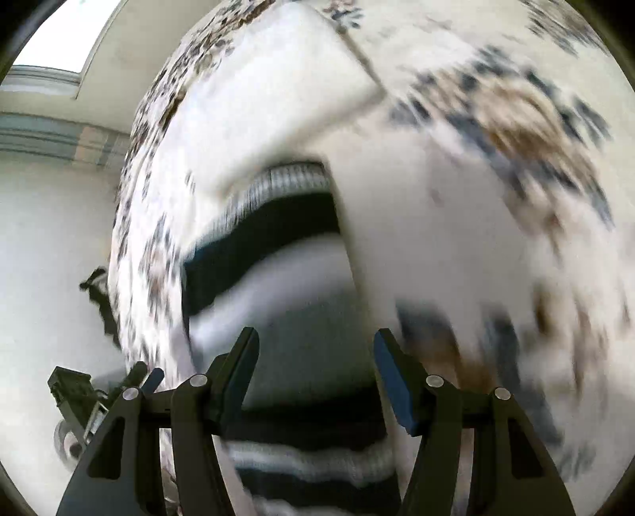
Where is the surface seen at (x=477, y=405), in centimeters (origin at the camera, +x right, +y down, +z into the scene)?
(5.7, 4.8, 6.3)

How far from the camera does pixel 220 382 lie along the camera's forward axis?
7.5 cm

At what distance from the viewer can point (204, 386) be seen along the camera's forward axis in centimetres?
7.0

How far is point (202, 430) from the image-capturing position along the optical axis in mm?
52

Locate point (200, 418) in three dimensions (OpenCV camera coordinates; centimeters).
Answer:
(-3.5, 4.4, 5.6)

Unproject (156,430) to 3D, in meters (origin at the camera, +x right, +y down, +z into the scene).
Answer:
(-0.057, 0.057, 0.058)

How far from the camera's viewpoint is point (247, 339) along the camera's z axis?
0.105 metres

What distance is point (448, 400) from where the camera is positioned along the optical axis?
0.062 m

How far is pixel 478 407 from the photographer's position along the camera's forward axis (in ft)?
0.200

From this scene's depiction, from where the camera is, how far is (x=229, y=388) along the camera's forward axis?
0.075m

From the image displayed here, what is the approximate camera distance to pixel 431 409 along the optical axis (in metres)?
0.063

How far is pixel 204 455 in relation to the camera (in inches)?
1.68
